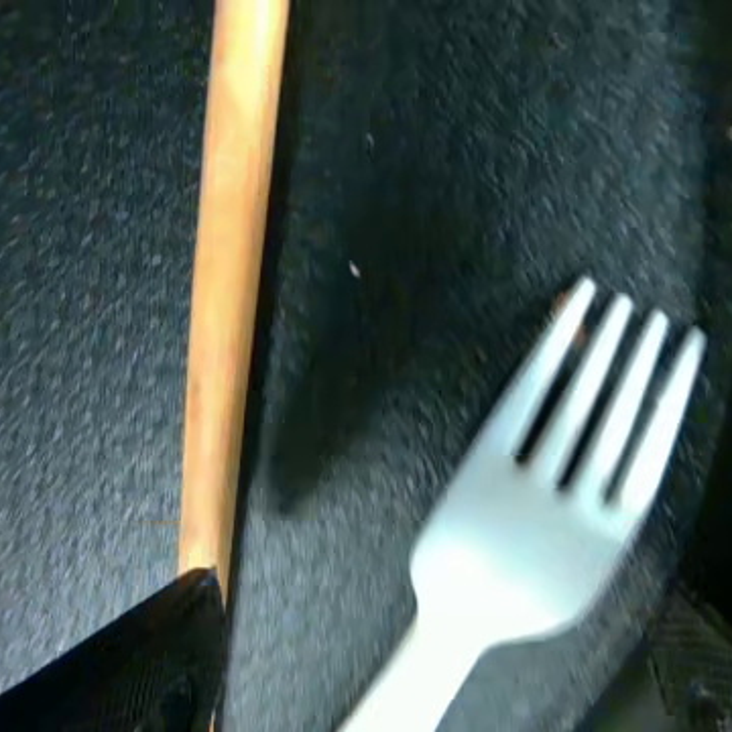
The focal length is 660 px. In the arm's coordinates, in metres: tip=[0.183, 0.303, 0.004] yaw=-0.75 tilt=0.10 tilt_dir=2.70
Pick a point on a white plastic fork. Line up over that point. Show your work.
White plastic fork: at (558, 458)
Spot straight below the gripper: (441, 594)
Offset right in the picture ≈ 0.015 m
Offset up in the picture ≈ 0.022 m
Picture right, in the arm's axes = (cos(yaw), sin(yaw)) = (cos(-0.75), sin(-0.75)) = (0.732, -0.682)
Picture up, in the arm's axes = (-sin(yaw), cos(yaw)) = (0.682, 0.732)
Move = offset right × picture right + offset up × picture up = 0.015 × (0.732, -0.682) + 0.022 × (0.682, 0.732) = (0.026, 0.006) m
Goal = tip + move = (0.183, 0.303) + (0.026, 0.006) = (0.209, 0.309) m
Length of the move = √(0.026² + 0.006²) = 0.027 m
Lined up before the move (within 0.02 m)? 0.027 ≥ 0.02, so no
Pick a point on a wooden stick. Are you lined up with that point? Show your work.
Wooden stick: at (230, 285)
Spot straight below the gripper: (441, 594)
Offset right in the picture ≈ -0.028 m
Offset up in the picture ≈ 0.045 m
Picture right, in the arm's axes = (cos(yaw), sin(yaw)) = (cos(-0.75), sin(-0.75)) = (0.732, -0.682)
Picture up, in the arm's axes = (-sin(yaw), cos(yaw)) = (0.682, 0.732)
Move = offset right × picture right + offset up × picture up = -0.028 × (0.732, -0.682) + 0.045 × (0.682, 0.732) = (0.010, 0.052) m
Goal = tip + move = (0.183, 0.303) + (0.010, 0.052) = (0.193, 0.355) m
Length of the move = √(0.010² + 0.052²) = 0.053 m
Lined up (within 0.02 m)? 0.053 ≥ 0.02, so no
